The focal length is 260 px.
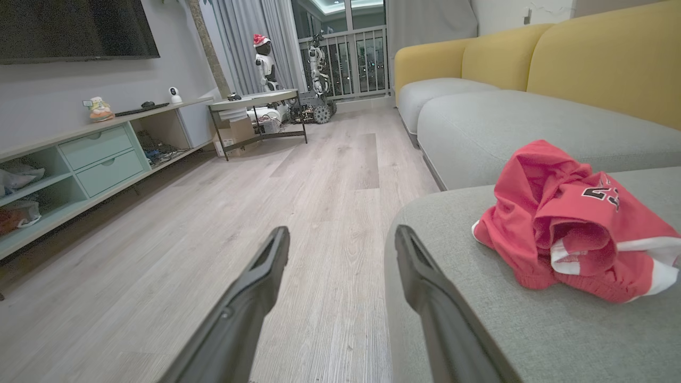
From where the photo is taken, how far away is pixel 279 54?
3.577 meters

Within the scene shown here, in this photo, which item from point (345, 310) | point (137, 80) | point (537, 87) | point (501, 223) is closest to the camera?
point (501, 223)

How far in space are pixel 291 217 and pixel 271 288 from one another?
1178 millimetres

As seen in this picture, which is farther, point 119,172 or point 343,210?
point 119,172

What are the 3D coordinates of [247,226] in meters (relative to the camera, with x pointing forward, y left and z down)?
(1.241, 0.431, 0.162)

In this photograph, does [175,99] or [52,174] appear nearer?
[52,174]

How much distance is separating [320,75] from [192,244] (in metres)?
2.684

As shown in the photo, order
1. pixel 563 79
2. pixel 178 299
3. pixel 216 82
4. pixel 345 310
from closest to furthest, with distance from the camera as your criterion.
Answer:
pixel 345 310 → pixel 178 299 → pixel 563 79 → pixel 216 82

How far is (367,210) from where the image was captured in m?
1.205

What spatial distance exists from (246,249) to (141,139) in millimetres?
1697

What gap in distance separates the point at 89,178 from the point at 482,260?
1841mm

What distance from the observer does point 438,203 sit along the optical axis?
0.489m

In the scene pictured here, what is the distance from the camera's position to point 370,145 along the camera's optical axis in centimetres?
211.8

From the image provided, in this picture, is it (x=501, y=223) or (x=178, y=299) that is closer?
(x=501, y=223)

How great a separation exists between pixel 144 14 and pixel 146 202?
5.221 feet

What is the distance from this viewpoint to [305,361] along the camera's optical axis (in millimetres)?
619

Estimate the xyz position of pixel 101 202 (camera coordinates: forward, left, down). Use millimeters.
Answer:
(1869, 1702, 72)

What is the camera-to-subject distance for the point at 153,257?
113.3cm

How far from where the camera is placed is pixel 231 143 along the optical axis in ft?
7.820

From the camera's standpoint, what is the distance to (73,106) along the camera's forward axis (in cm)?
160.7

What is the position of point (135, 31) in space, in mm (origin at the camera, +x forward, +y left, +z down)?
(2008, 1588, -1254)

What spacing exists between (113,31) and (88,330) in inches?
80.59

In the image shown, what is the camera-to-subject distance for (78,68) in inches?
64.92
